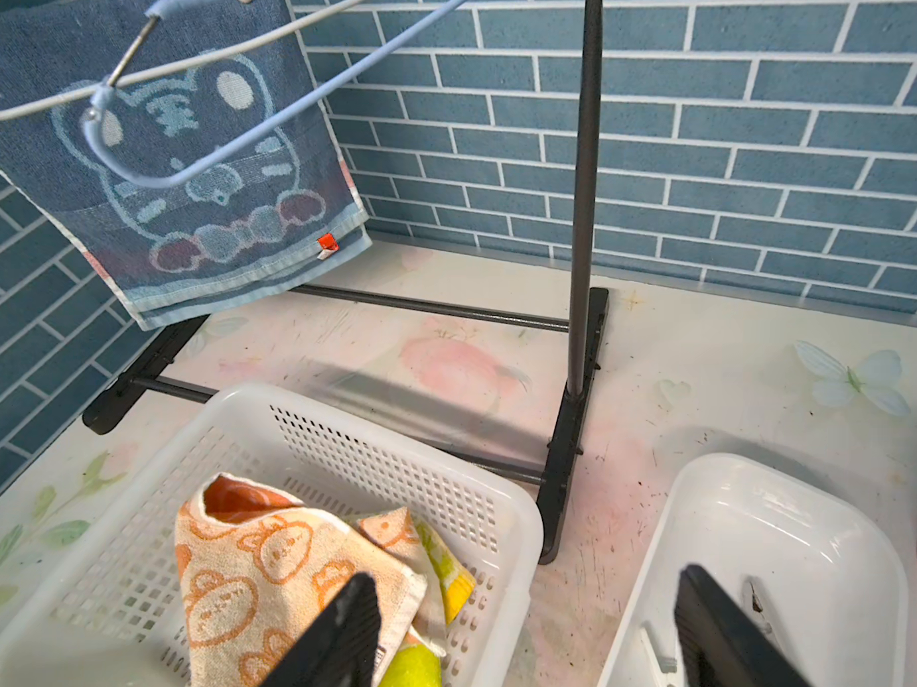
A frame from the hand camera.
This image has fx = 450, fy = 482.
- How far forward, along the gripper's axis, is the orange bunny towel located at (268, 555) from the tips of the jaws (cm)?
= 18.3
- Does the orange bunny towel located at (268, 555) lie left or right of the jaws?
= left
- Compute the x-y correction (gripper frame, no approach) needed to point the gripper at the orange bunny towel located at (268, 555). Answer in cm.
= left 20.3 / down 22.4
